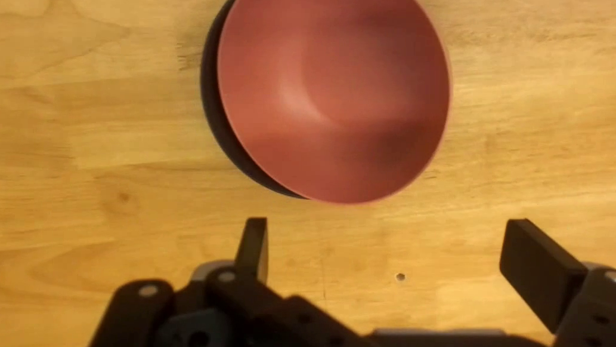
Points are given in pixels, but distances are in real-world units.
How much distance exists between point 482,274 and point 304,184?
0.758 ft

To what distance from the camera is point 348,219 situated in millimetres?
428

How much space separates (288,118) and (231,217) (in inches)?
4.52

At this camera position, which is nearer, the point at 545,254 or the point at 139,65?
the point at 545,254

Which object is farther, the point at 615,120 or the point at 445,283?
the point at 445,283

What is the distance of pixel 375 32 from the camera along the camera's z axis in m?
0.355

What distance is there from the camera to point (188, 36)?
0.363 meters

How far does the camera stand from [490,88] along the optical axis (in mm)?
385

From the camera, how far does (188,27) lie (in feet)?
1.184

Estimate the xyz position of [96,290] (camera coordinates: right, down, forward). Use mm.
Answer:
(-220, 122, 450)

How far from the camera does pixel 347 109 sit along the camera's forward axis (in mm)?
384

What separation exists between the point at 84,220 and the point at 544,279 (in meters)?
0.408

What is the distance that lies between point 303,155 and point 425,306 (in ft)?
0.735

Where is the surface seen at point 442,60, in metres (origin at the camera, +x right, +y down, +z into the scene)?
(0.099, -0.083, 0.325)

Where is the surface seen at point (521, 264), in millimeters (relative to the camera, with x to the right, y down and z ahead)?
(72, 31, 147)

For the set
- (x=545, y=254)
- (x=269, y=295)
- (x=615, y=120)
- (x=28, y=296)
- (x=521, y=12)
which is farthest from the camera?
(x=28, y=296)

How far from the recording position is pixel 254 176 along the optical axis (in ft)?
1.135

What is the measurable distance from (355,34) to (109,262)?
0.324 m

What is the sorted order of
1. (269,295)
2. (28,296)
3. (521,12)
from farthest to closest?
(28,296) > (521,12) > (269,295)

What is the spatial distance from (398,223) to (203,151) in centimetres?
20.0

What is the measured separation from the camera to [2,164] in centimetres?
39.9

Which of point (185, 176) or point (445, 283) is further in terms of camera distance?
point (445, 283)

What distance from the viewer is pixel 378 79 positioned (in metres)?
0.370
